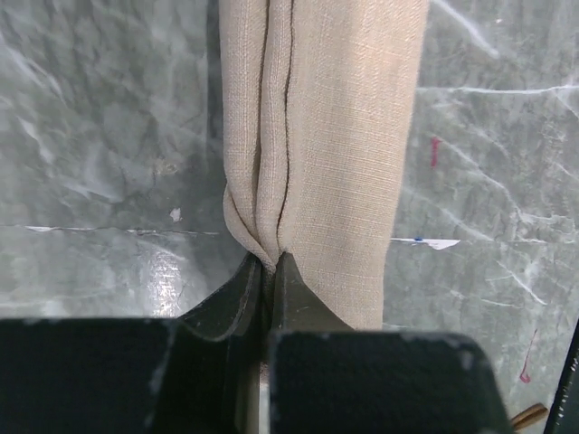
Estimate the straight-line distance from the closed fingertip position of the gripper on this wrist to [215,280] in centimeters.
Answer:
3.9

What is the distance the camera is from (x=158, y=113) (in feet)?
0.49

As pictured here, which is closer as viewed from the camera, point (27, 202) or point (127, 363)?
point (127, 363)

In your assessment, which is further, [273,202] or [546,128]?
[546,128]

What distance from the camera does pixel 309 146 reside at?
146 millimetres

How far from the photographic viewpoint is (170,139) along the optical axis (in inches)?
6.01

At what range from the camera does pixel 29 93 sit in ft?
0.45

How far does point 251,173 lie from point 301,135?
0.03 meters

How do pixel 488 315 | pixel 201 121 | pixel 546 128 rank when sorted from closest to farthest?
pixel 201 121 → pixel 546 128 → pixel 488 315

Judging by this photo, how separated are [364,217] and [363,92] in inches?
2.10

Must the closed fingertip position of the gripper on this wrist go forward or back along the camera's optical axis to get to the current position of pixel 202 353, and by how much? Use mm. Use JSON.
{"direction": "back", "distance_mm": 106}

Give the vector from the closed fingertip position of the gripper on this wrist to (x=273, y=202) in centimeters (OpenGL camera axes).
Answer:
(0.0, 2.4, 1.3)

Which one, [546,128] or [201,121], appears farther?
[546,128]

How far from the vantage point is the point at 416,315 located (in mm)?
202

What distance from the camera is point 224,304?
0.09 meters

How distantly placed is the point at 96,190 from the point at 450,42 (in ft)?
0.58

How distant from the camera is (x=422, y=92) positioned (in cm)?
17.1

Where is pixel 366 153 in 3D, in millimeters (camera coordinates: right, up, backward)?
(34, 28, -153)

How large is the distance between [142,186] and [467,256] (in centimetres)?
17.5

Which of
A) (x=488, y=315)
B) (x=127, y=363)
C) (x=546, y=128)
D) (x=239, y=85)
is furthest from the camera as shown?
(x=488, y=315)

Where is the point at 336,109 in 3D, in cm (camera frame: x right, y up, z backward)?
(2.0, 4.5, -14.6)

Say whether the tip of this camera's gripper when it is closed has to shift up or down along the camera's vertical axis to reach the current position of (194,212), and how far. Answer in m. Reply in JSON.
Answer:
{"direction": "up", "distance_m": 0.021}

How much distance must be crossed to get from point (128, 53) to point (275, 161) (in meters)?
0.07

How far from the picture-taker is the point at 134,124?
0.487ft

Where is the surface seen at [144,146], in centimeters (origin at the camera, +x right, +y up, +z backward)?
(-6.2, 3.1, -15.1)

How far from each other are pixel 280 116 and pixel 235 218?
4.3 cm

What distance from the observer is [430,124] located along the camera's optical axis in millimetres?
176
